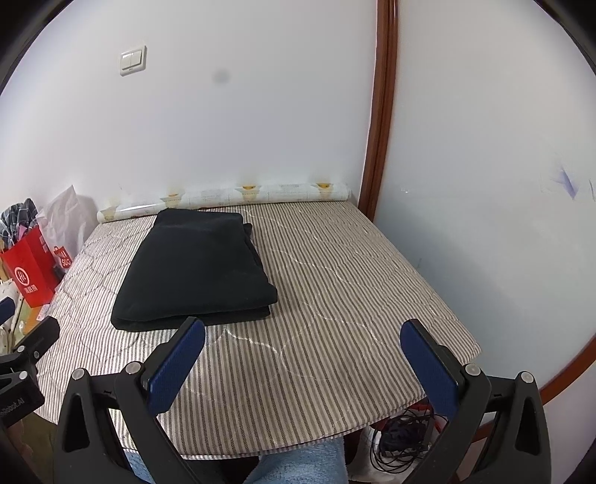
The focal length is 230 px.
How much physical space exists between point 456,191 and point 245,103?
24.55 inches

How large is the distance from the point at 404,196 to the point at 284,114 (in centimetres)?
45.5

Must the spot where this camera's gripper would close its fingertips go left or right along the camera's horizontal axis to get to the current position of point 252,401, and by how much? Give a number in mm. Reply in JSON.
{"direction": "left", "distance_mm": 62}

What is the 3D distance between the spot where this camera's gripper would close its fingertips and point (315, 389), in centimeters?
19.9

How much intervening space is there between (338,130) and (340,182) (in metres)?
0.19

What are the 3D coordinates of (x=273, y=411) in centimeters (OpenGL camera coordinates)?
(-3.4, -20.1, -23.2)

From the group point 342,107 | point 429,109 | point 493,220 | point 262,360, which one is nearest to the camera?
point 262,360

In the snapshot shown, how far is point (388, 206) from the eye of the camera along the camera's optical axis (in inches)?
29.78

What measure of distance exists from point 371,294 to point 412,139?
19.14 inches

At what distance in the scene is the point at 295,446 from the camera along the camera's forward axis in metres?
0.20

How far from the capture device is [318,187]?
729mm

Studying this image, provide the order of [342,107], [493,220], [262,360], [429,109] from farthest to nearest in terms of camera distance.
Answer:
1. [342,107]
2. [429,109]
3. [493,220]
4. [262,360]

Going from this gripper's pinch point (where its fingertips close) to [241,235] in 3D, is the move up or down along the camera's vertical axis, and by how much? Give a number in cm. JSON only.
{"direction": "up", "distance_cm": 6.2}

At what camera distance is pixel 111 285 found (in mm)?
361

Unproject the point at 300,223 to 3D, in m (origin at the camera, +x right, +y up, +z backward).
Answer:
(-0.002, 0.071, -0.613)

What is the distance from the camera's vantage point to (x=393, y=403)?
0.797ft

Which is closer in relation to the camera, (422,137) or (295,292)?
(295,292)

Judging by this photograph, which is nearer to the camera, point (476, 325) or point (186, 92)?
point (476, 325)

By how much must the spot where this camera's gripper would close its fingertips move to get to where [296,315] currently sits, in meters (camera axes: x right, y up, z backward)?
(-0.008, -0.071, -0.234)

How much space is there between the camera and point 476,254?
0.42 metres

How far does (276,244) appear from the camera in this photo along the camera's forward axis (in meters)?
0.52

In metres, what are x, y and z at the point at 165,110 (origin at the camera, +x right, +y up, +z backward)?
(-0.394, 0.408, -0.488)

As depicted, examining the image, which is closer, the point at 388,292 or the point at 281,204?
the point at 388,292

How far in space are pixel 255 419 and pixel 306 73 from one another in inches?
32.15

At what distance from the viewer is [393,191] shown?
0.72m

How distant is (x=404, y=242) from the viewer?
69.6cm

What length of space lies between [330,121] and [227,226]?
1.651ft
